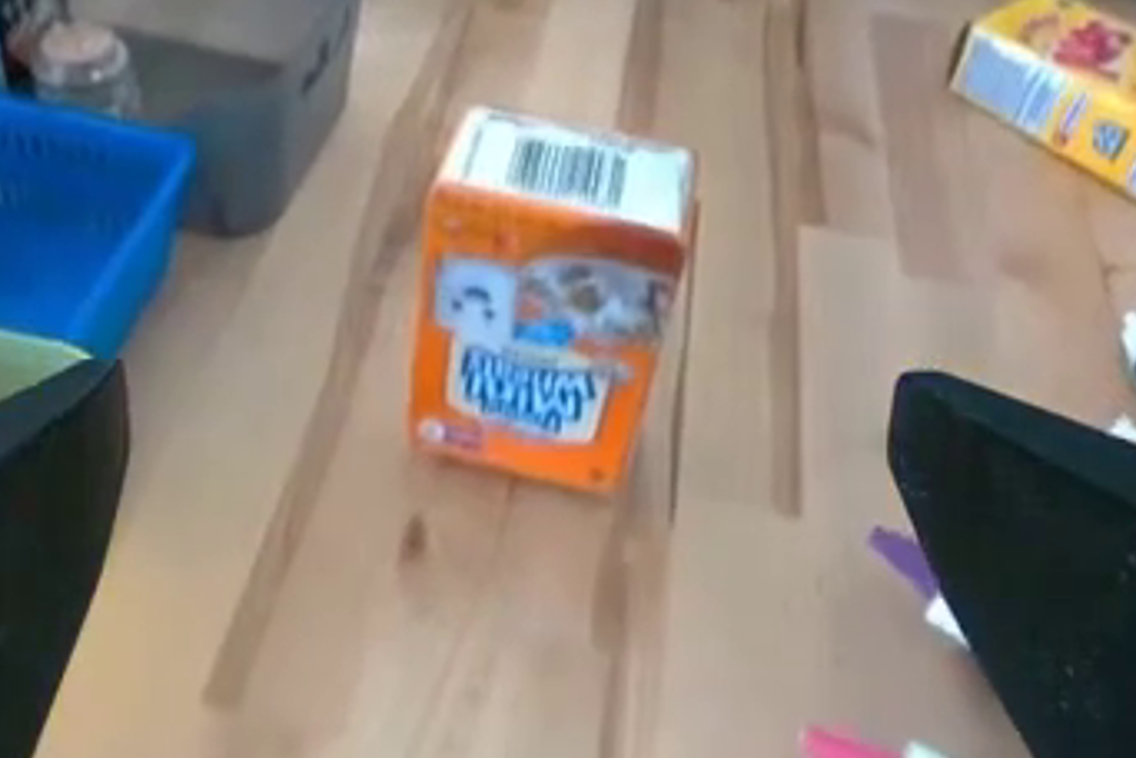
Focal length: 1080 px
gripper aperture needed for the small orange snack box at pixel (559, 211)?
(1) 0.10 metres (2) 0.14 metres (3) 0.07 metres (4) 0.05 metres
3
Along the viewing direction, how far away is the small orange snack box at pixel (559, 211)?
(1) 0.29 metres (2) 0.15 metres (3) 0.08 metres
1
